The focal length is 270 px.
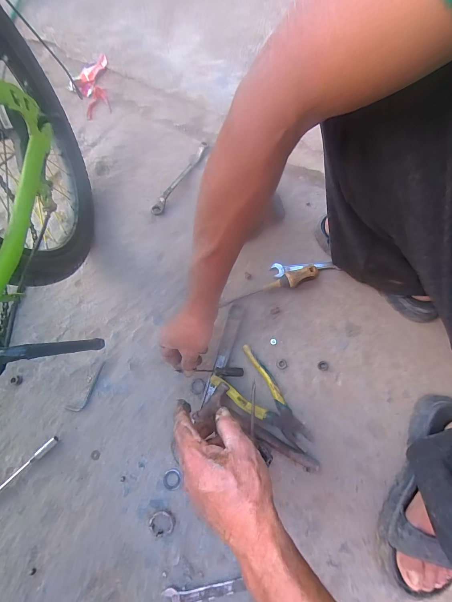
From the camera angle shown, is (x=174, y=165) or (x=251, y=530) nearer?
(x=251, y=530)

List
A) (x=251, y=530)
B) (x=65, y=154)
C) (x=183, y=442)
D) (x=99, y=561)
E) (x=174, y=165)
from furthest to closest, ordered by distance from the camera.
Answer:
(x=174, y=165) > (x=65, y=154) > (x=99, y=561) > (x=183, y=442) > (x=251, y=530)

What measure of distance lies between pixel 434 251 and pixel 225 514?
0.350 m

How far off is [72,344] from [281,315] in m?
0.368

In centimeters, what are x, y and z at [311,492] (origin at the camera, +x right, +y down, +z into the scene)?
(14.3, 31.9, 45.4)

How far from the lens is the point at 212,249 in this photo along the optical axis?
12.64 inches

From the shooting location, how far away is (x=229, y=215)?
0.948 feet

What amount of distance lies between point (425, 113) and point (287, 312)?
37.7cm

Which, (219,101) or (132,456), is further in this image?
(219,101)

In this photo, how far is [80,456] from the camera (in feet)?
1.502

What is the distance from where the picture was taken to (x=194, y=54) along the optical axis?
712mm

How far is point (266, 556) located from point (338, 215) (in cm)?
41.4

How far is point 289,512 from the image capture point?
1.464 feet

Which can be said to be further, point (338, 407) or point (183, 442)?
point (338, 407)

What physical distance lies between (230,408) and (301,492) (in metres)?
0.177

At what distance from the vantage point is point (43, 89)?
0.492 meters

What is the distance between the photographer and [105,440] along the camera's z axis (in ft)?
1.535

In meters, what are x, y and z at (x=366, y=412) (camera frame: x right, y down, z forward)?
(0.250, 0.200, 0.487)

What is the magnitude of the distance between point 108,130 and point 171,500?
0.817 metres

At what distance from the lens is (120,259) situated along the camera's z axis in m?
0.576

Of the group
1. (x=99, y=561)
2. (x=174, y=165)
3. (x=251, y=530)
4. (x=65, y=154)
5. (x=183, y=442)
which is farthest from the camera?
(x=174, y=165)

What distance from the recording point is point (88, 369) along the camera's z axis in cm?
50.6

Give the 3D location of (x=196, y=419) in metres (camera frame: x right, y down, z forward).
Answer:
(-0.048, 0.195, 0.448)
